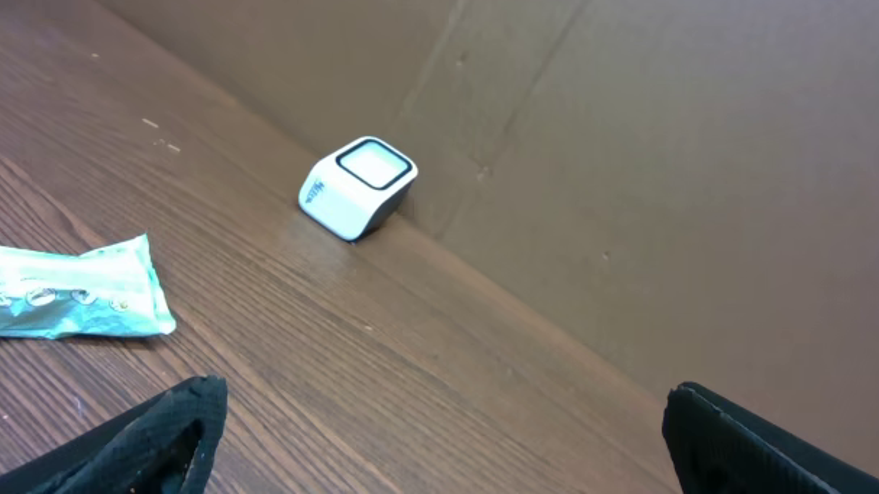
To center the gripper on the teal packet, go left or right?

Left.

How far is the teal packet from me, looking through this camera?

10.2in.

